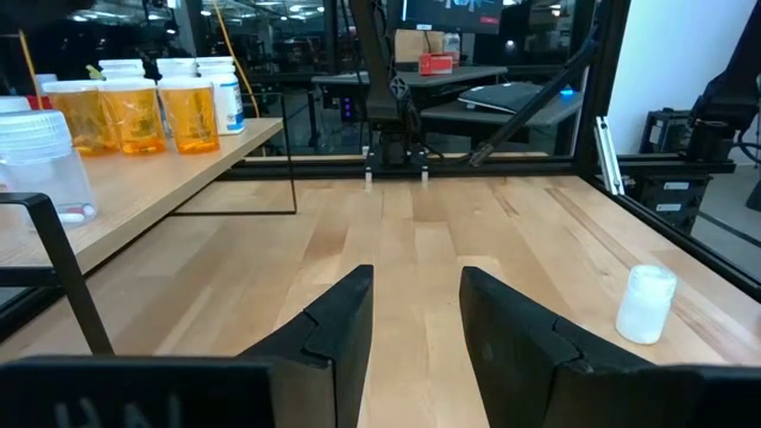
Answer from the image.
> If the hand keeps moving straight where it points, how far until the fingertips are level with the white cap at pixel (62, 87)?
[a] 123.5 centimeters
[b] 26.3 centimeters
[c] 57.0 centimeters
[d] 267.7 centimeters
[b] 26.3 centimeters
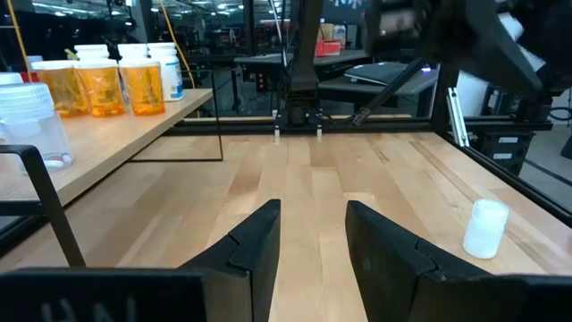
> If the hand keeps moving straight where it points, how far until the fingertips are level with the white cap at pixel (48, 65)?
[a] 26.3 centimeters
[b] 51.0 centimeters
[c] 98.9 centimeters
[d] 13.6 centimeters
[a] 26.3 centimeters
